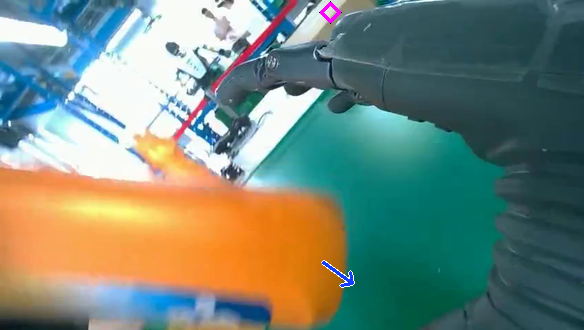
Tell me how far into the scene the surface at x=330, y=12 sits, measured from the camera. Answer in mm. 718 millimeters
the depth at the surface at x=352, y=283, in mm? 304 millimeters
